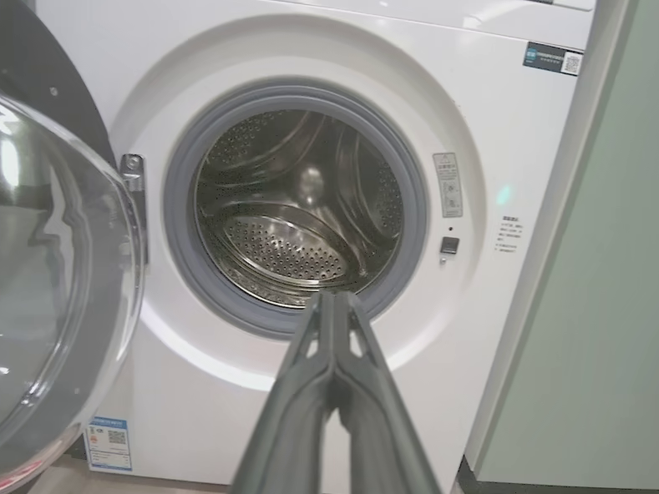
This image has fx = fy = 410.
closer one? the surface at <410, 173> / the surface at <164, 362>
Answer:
The surface at <410, 173> is nearer.
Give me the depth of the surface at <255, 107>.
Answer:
Roughly 481 mm from the viewpoint.
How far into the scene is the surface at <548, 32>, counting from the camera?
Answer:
Approximately 431 mm.
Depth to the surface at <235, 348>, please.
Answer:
It's roughly 594 mm from the lens.
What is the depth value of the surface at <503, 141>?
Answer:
I'd estimate 468 mm.
